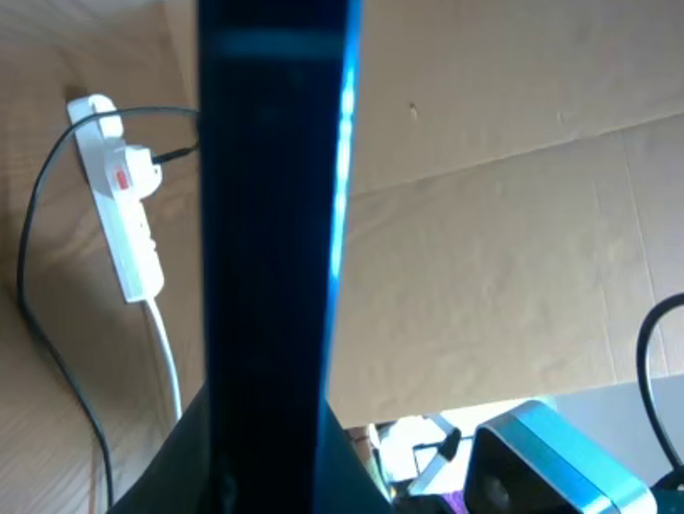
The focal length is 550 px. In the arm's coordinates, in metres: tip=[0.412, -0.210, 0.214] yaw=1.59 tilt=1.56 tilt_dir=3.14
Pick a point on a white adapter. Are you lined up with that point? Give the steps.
White adapter: at (122, 171)
Spot straight below the gripper: left of the picture
Error right in the picture ~ 0.080 m
Error up in the picture ~ 0.402 m
Picture right, in the arm's axes = (cos(yaw), sin(yaw)) = (cos(1.59), sin(1.59)) = (-0.019, 1.000)
Picture up, in the arm's axes = (-sin(yaw), cos(yaw)) = (-1.000, -0.019)
Move = error right * picture right + error up * picture up = 0.080 * (-0.019, 1.000) + 0.402 * (-1.000, -0.019) = (-0.404, 0.072) m
Goal = tip + move = (0.412, -0.210) + (-0.404, 0.072) = (0.008, -0.138) m
Length of the move = sqrt((-0.404)**2 + 0.072**2) = 0.410 m
Lined up (within 0.02 m)? 0.410 >= 0.02, so no
